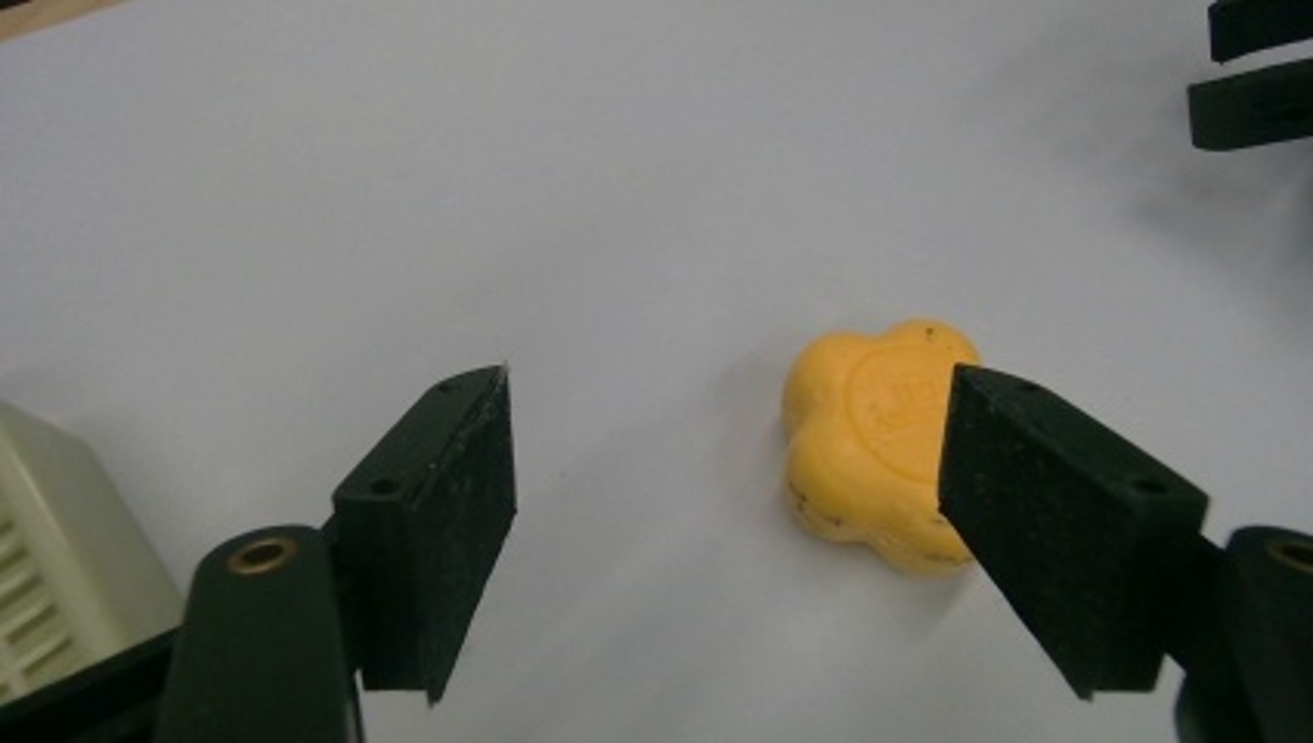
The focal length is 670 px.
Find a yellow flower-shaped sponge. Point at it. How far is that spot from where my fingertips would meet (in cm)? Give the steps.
Where the fingertips would meet: pixel (714, 416), depth ≈ 11.4 cm
Yellow flower-shaped sponge: pixel (874, 441), depth ≈ 15.6 cm
Forward = object depth − fingertip depth = 15.6 − 11.4 = 4.2 cm
Right of the fingertips ≈ 4.1 cm
Down from the fingertips ≈ 0.9 cm
Total distance = √(forward² + right² + down²) = √(4.2² + 4.1² + 0.9²) = 5.9 cm
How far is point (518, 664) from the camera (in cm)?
16.0
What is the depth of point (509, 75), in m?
0.278
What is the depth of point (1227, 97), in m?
0.218
